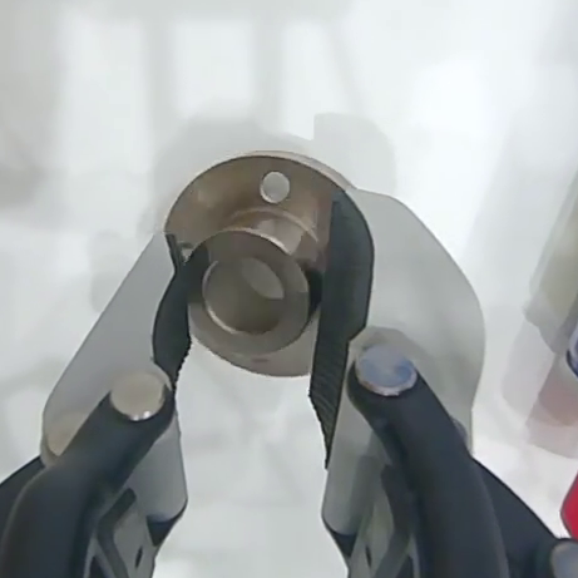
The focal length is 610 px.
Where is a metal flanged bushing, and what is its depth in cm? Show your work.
Pixel: (260, 212)
Edges: (227, 360), (260, 155)
Apparent size = sqrt((260 - 227)^2 + (360 - 155)^2) = 208 px
True size ≈ 4.3 cm
Depth = focal length * true size / apparent size = 610 * 4.3 / 208 = 12.6 cm
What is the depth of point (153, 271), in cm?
11.2
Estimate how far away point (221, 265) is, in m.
0.116
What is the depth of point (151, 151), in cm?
15.8
